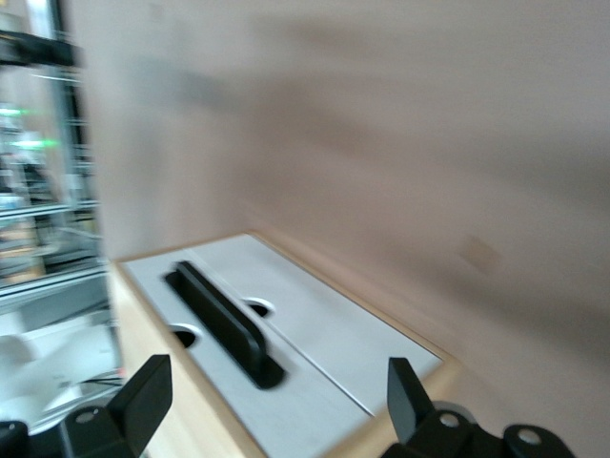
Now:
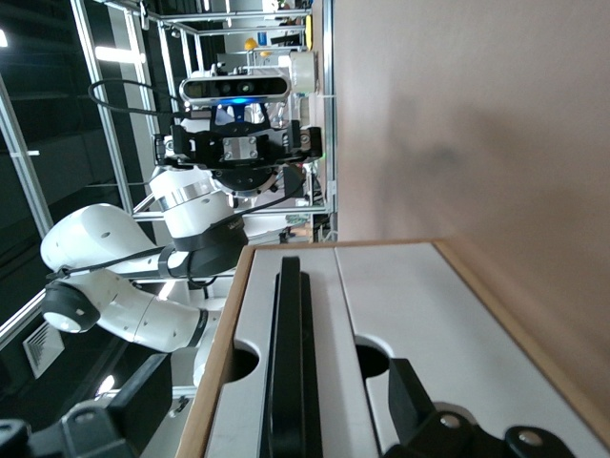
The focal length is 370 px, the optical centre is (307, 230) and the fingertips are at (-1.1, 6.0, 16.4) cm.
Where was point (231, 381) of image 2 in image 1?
[187, 347]
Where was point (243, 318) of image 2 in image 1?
[164, 310]
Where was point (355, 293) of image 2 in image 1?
[227, 275]
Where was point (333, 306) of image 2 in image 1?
[221, 286]
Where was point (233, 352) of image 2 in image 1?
[173, 333]
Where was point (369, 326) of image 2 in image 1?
[247, 292]
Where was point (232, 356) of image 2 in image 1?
[175, 335]
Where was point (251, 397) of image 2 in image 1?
[212, 349]
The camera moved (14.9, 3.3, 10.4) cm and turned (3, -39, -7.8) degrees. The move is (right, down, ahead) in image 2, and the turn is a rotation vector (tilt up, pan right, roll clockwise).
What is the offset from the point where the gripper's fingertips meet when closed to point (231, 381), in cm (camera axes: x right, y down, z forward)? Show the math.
In image 1: (187, 347)
Lens distortion: small
Corrected for the turn = (187, 347) rotated by (-3, 39, 7.8) degrees = (431, 370)
Parallax in x = 431 - 231 = 200 px
Pixels from centre = 431 - 307 = 124 px
Depth = (focal length · move right - pixels from centre · move ahead) / parallax = (370 · 14.9 - 124 · 10.4) / 200 = (5513 - 1289.6) / 200 = 4223.4 / 200 = 21.1 cm
Right of the camera = (x - centre x) · depth / focal length = (231 - 307) · 21.1 / 370 = -4.3 cm
Down from the camera = (y - centre y) · depth / focal length = (381 - 230) · 21.1 / 370 = 8.6 cm
Offset = (right, down, depth) - fingertips = (-4.3, 8.6, 21.1) - (-1.1, 6.0, 16.4) = (-3.2, 2.6, 4.7) cm
Between the fingers? no
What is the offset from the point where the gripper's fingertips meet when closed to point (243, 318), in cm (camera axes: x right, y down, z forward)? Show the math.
In image 1: (164, 310)
Lens distortion: small
Corrected for the turn = (164, 310) rotated by (-3, 39, 7.8) degrees = (414, 326)
Parallax in x = 414 - 243 = 171 px
Pixels from centre = 414 - 307 = 107 px
Depth = (focal length · move right - pixels from centre · move ahead) / parallax = (370 · 14.9 - 107 · 10.4) / 171 = (5513 - 1112.8) / 171 = 4400.2 / 171 = 25.7 cm
Right of the camera = (x - centre x) · depth / focal length = (243 - 307) · 25.7 / 370 = -4.4 cm
Down from the camera = (y - centre y) · depth / focal length = (318 - 230) · 25.7 / 370 = 6.1 cm
Offset = (right, down, depth) - fingertips = (-4.4, 6.1, 25.7) - (-1.1, 6.0, 16.4) = (-3.3, 0.1, 9.3) cm
Between the fingers? no
